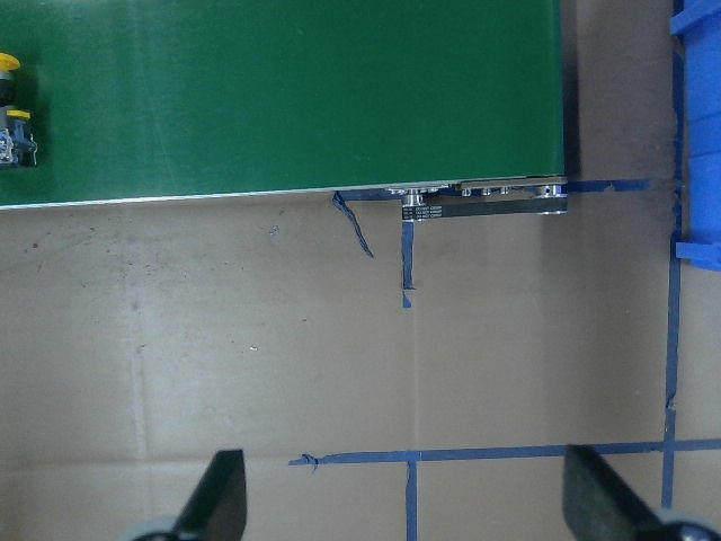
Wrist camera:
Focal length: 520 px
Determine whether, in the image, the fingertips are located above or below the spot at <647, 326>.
below
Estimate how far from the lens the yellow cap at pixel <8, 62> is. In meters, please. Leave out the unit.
0.38
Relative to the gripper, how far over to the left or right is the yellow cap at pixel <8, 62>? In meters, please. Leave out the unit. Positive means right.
-0.27
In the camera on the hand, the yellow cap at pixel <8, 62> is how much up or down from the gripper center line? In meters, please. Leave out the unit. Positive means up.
0.18
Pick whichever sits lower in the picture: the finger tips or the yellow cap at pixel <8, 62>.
the finger tips
